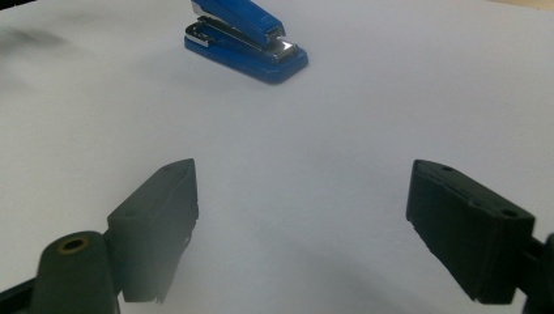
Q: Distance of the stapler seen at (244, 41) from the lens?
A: Approx. 248 mm
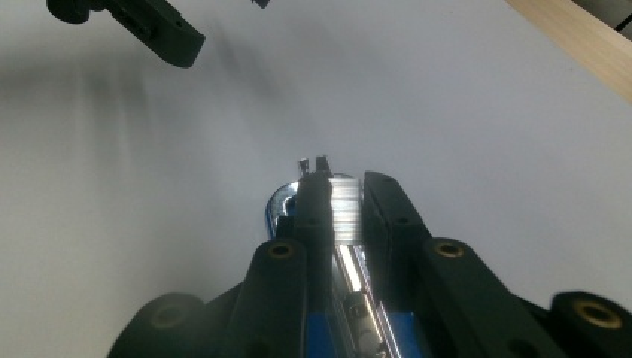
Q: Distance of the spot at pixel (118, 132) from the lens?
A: Approx. 223 mm
